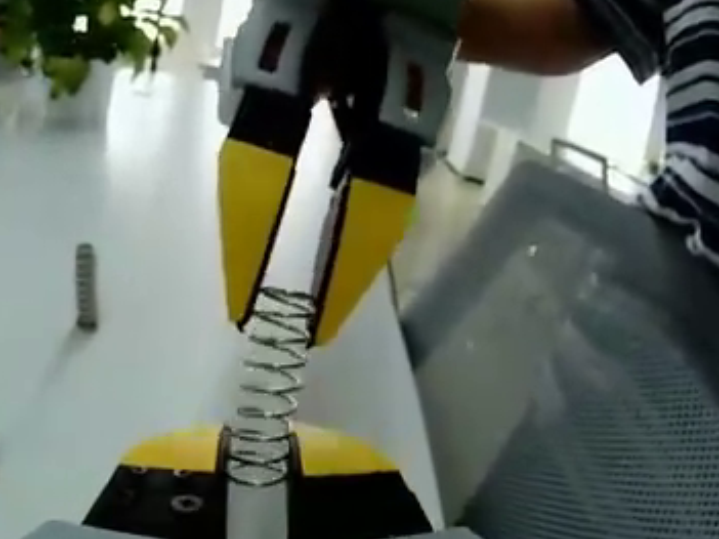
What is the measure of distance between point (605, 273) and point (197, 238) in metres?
0.345

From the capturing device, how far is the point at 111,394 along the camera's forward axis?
0.202m

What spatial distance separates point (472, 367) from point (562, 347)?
7.0cm

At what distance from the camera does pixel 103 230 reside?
13.80 inches

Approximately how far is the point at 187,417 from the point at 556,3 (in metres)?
0.400

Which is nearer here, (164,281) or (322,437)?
(322,437)

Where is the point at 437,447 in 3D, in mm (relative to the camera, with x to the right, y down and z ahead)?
(57, 120, 274)

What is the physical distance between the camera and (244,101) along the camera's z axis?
0.386ft

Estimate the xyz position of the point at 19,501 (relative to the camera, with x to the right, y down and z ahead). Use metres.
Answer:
(-0.137, 0.109, 0.125)

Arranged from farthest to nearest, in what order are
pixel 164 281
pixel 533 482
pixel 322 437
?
pixel 164 281, pixel 533 482, pixel 322 437

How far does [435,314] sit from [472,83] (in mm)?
4896

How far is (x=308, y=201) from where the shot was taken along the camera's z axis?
55.5cm

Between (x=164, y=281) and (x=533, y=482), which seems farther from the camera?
(x=164, y=281)

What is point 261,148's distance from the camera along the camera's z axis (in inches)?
4.49

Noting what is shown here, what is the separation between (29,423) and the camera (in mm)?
162

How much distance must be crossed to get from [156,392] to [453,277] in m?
0.233

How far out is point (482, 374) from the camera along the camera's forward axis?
29.0 centimetres

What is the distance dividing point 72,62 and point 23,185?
321 millimetres

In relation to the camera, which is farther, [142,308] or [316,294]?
[142,308]

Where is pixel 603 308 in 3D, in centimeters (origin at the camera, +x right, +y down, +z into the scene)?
(15.9, 2.8, 24.8)

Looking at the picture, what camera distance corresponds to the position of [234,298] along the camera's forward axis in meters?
0.105

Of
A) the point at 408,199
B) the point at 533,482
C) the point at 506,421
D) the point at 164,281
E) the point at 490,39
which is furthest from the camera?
the point at 164,281

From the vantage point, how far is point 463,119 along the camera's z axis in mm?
4668
